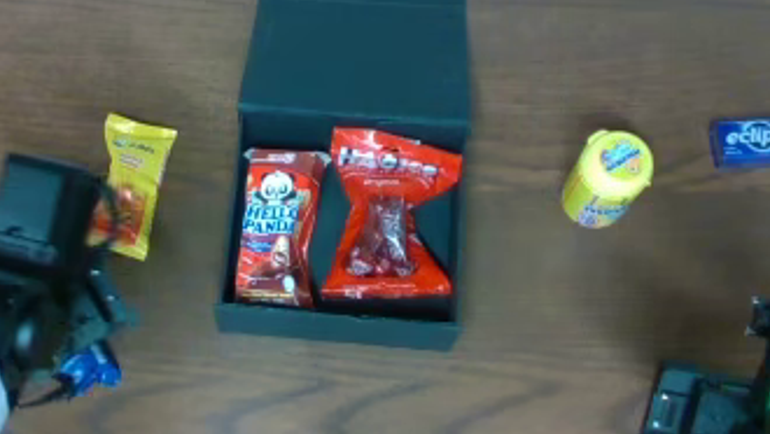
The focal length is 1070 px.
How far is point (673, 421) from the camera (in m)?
0.67
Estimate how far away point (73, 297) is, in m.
0.71
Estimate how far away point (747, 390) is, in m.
0.64
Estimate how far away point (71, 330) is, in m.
0.71
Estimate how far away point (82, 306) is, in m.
0.71
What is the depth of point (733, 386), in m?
0.64
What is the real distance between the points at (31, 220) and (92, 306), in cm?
13.7
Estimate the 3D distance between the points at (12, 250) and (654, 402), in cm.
39.9
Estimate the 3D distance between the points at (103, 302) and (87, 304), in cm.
2.3
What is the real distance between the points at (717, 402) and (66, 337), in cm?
41.1
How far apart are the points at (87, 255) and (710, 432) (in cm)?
41.9
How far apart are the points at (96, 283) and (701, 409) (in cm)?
39.7
